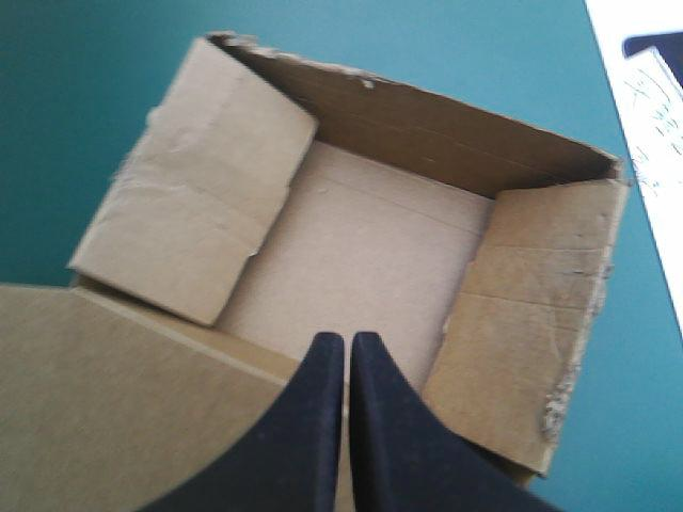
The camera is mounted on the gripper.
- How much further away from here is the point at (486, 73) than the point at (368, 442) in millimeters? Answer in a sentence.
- The point at (486, 73) sits deeper in the scene than the point at (368, 442), by 386 millimeters.
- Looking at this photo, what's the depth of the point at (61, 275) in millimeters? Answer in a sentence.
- The camera sees the point at (61, 275) at a depth of 438 millimeters.
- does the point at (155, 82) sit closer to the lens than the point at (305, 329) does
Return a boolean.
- False
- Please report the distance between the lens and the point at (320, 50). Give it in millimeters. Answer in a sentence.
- In this image, the depth of the point at (320, 50) is roughly 481 millimeters.
